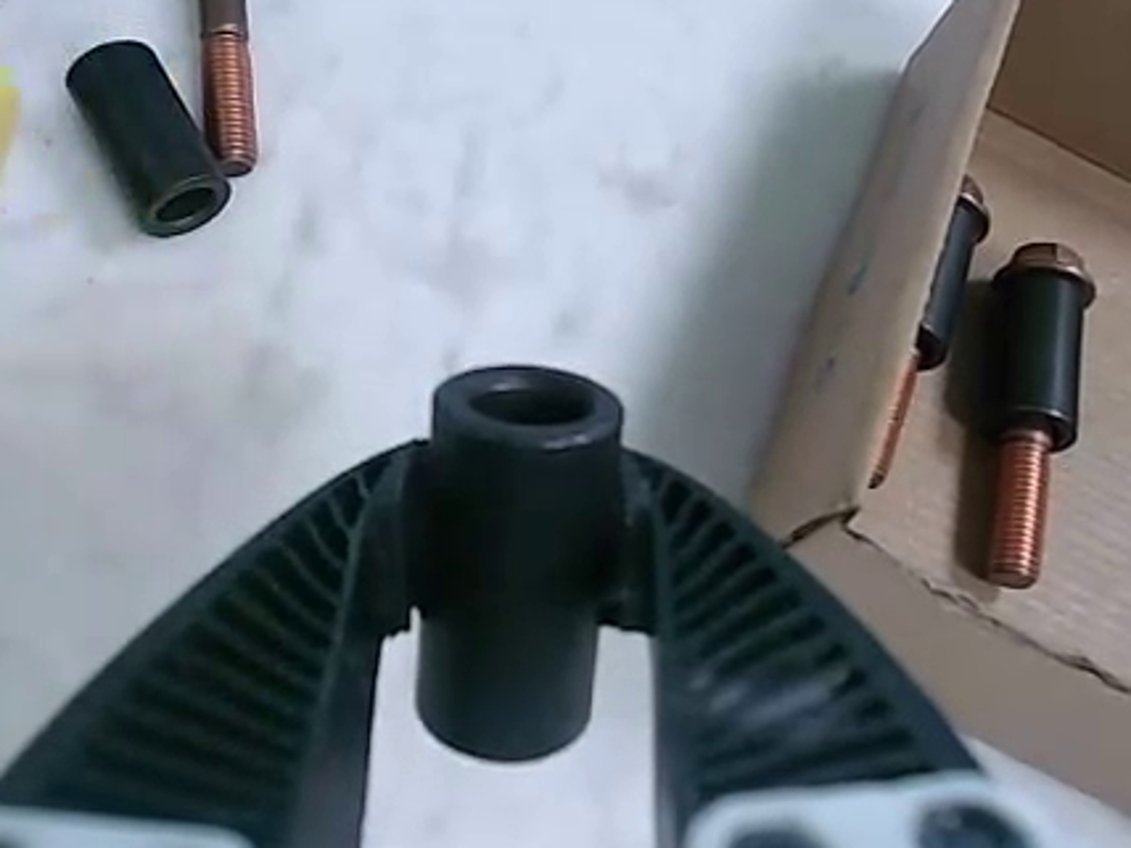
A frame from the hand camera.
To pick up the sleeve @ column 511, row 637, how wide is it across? 2.2 centimeters
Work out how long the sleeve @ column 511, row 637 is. 4.3 centimeters
